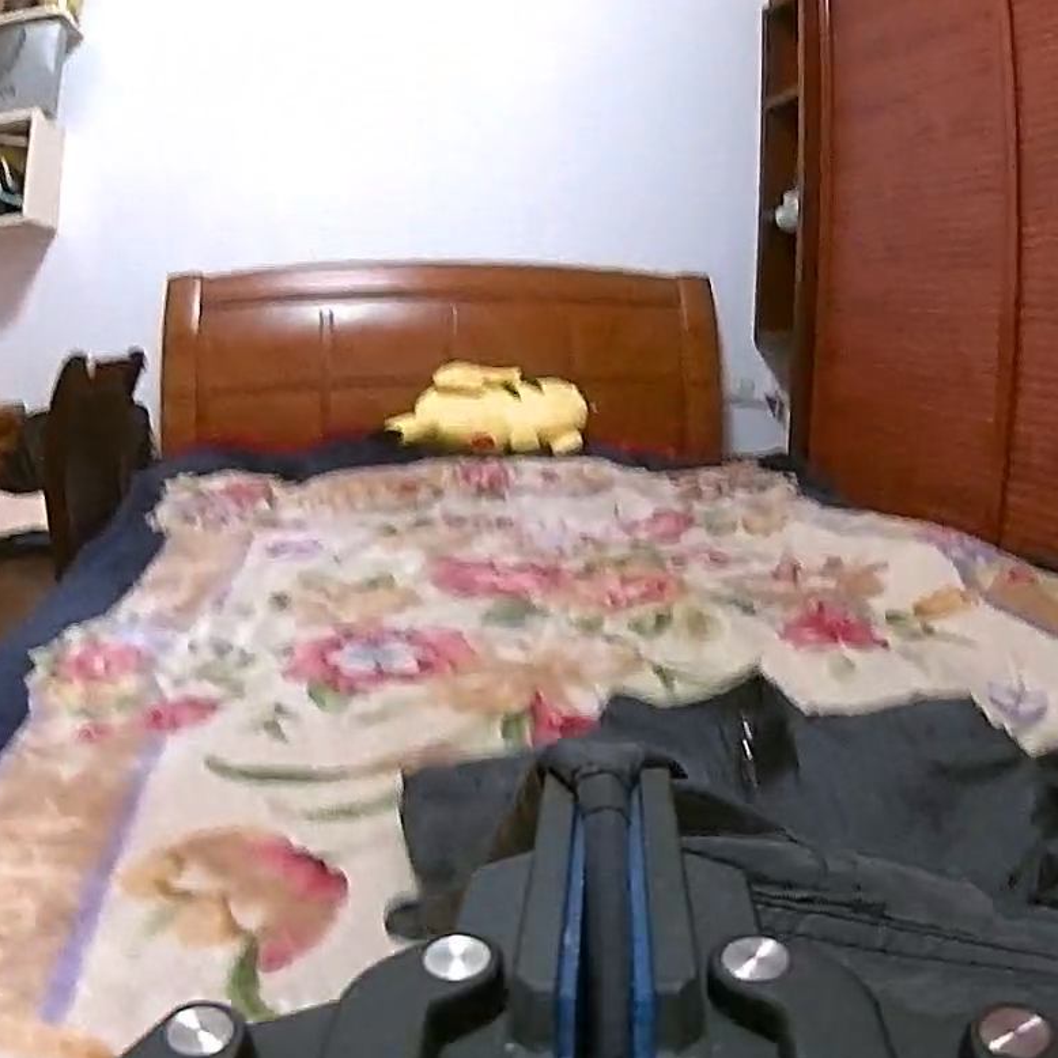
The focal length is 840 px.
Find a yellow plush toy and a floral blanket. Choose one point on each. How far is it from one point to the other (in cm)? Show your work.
Yellow plush toy: pixel (475, 405), depth ~ 187.4 cm
Floral blanket: pixel (181, 828), depth ~ 53.5 cm
Gap in the image plane ~ 57.6 cm
Depth gap = 187.4 - 53.5 = 133.9 cm
Total distance = sqrt(gap in the image plane**2 + depth gap**2) = sqrt(57.6**2 + 133.9**2) = 145.8 cm
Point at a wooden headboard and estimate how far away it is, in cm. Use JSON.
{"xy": [317, 350], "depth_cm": 193.0}
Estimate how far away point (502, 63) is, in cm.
196.4
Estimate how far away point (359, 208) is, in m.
1.96
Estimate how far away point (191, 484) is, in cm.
159.2
